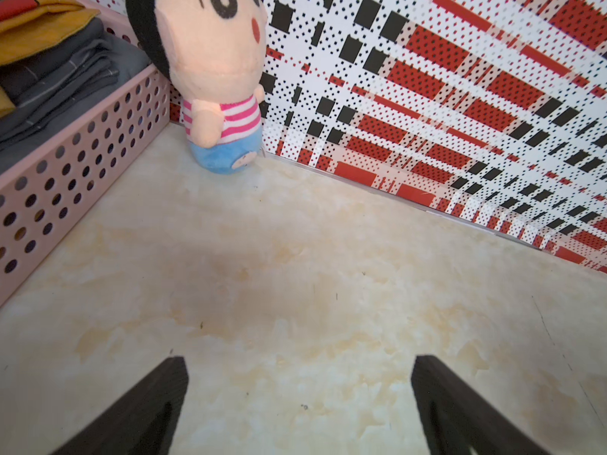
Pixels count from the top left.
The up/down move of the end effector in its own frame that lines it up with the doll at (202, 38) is 11.7 centimeters up.
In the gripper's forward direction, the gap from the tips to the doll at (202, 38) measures 15.8 centimeters.
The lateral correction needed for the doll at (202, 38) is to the left.
